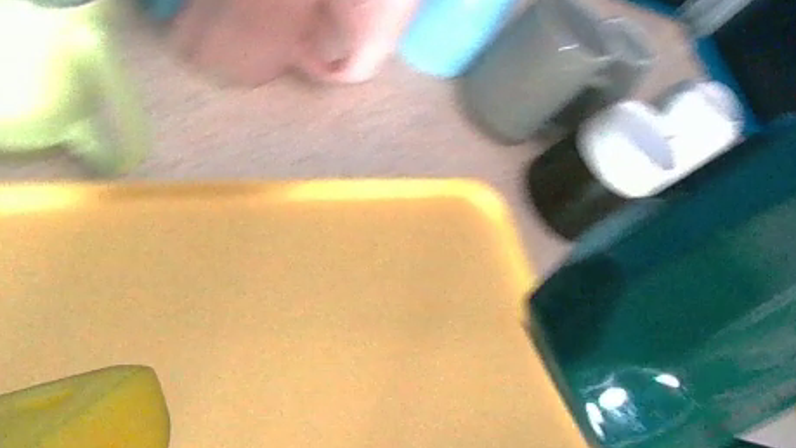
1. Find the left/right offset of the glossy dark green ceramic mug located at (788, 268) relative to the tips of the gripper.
Right 8.1 centimetres
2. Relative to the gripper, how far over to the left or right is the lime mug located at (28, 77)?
Left 20.6 centimetres
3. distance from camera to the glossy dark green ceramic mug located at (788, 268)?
18.8 centimetres
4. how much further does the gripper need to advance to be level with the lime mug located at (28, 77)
20.5 centimetres
